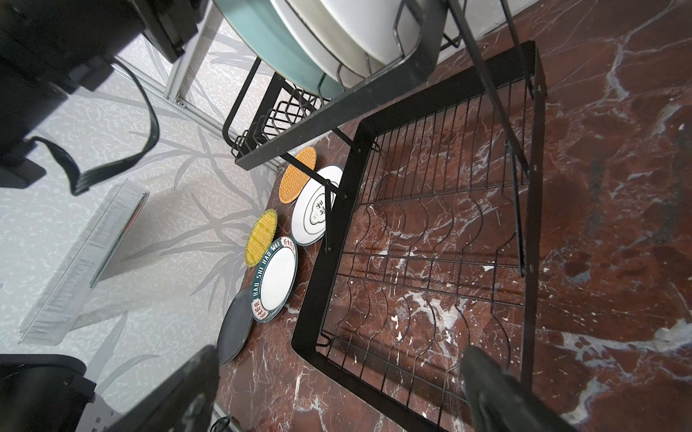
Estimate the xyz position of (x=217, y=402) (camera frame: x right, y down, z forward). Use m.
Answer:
(-0.302, 0.434, 0.610)

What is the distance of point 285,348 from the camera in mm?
499

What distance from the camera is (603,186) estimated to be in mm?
241

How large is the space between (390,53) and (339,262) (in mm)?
347

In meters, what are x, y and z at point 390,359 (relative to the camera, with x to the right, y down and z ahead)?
(0.072, 0.181, 0.331)

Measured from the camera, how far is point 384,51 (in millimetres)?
132

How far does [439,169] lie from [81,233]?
84.8 centimetres

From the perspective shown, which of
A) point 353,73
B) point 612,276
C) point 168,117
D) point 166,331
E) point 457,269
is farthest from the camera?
point 168,117

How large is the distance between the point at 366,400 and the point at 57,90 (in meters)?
0.340

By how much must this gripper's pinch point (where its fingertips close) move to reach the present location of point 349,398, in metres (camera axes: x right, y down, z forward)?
(0.016, 0.196, 0.259)

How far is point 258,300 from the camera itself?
2.070ft

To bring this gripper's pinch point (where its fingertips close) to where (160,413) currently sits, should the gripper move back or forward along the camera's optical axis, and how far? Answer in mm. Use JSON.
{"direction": "back", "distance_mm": 30}

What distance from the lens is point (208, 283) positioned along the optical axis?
2.602ft

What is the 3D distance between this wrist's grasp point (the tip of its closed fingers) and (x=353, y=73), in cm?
14.3

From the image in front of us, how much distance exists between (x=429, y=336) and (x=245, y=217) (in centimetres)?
76.7

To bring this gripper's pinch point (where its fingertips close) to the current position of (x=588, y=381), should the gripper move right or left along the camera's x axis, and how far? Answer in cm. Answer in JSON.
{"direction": "right", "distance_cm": 20.7}

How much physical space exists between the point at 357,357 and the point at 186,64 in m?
0.748

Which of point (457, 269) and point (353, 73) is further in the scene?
point (457, 269)

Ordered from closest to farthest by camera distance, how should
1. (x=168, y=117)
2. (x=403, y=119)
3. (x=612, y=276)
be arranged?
1. (x=612, y=276)
2. (x=403, y=119)
3. (x=168, y=117)

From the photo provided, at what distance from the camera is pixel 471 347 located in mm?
92

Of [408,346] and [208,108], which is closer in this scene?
[408,346]

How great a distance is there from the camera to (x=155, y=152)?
2.445 ft

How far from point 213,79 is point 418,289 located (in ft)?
2.464

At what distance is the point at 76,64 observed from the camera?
4.67 inches

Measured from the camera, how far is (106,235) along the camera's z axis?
605 mm

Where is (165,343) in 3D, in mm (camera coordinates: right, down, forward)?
(-495, 338, 698)

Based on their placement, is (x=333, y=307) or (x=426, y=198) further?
(x=333, y=307)
